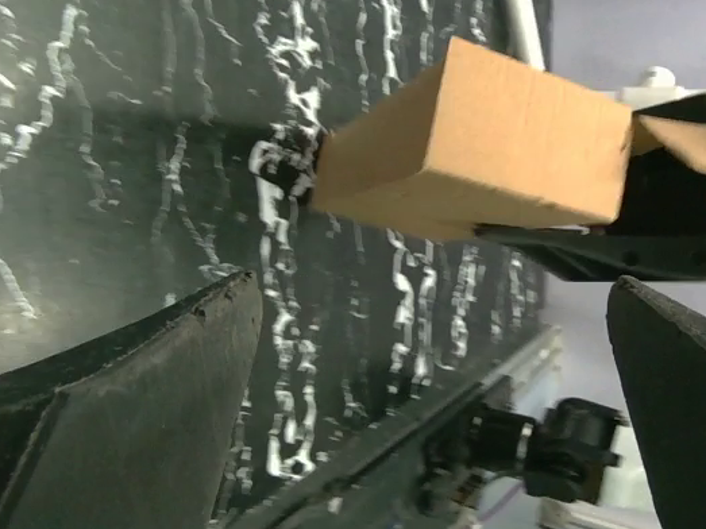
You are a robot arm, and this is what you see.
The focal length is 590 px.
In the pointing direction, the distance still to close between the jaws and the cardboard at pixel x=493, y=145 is 8.7 cm.
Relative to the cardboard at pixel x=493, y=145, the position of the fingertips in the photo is lower.
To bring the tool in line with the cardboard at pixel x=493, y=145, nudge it right.
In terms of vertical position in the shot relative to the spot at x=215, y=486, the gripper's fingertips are further up.
